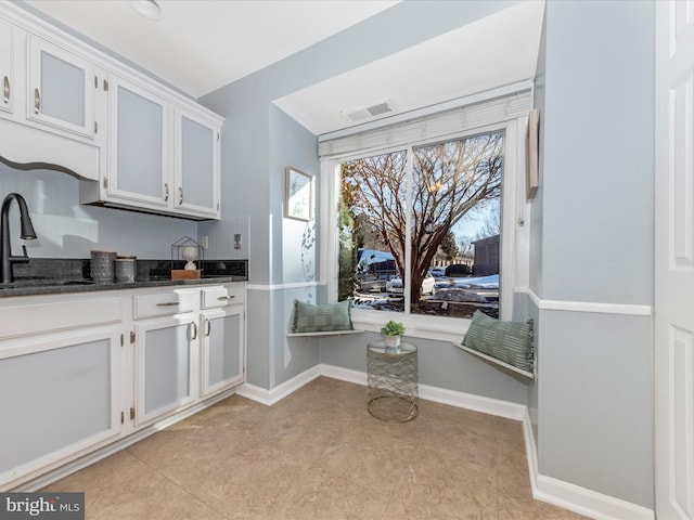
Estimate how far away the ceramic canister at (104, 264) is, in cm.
188.8
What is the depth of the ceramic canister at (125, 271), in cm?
199.2
